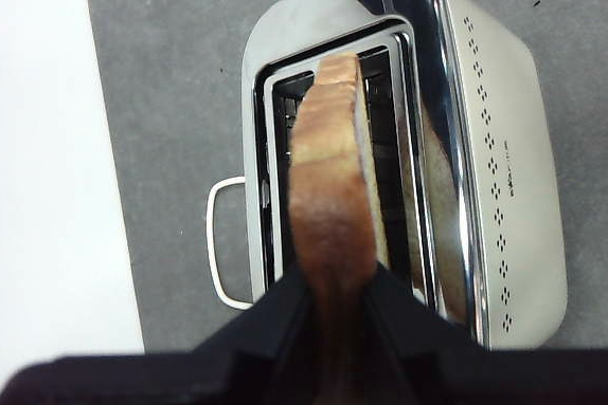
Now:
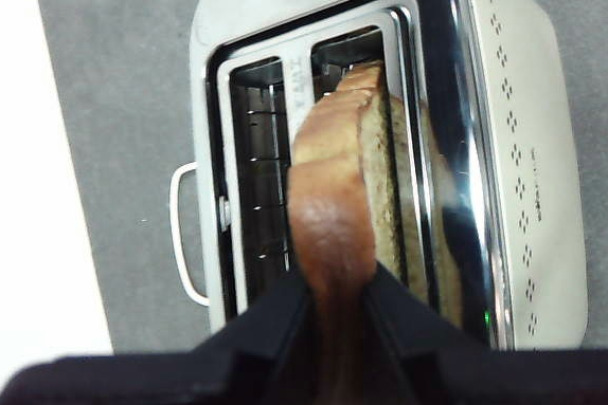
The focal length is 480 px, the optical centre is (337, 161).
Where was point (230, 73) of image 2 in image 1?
[273, 85]
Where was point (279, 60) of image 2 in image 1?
[312, 74]
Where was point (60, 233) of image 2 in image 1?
[105, 245]
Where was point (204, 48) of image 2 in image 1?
[254, 67]
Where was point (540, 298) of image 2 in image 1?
[511, 255]
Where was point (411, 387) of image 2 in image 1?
on the gripper
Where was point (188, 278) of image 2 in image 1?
[219, 284]
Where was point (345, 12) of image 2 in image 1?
[362, 37]
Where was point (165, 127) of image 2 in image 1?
[205, 149]
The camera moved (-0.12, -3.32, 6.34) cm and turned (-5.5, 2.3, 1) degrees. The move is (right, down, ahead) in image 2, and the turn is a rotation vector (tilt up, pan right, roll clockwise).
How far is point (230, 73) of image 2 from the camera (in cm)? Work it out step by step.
Match in image 1: (273, 85)
Lens distortion: small
Without the rotation = (273, 85) rotated by (5.5, -2.3, -1) degrees = (250, 38)
Shift in y = 38 - 73 = -35 px
Pixels from centre = 38 - 161 = -123 px
Depth = (focal length * move down - pixels from centre * move ahead) / shift = (480 * (-3.32) - (-123) * 6.34) / (-35) = (-1593.6 - (-779.82)) / (-35) = -813.78 / (-35) = 23.3 cm
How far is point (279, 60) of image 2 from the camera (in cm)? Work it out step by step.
Match in image 1: (312, 74)
Lens distortion: small
Without the rotation = (312, 74) rotated by (5.5, -2.3, -1) degrees = (290, 26)
Shift in y = 26 - 60 = -34 px
Pixels from centre = 26 - 161 = -135 px
Depth = (focal length * move down - pixels from centre * move ahead) / shift = (480 * (-3.32) - (-135) * 6.34) / (-34) = (-1593.6 - (-855.9)) / (-34) = -737.7 / (-34) = 21.7 cm
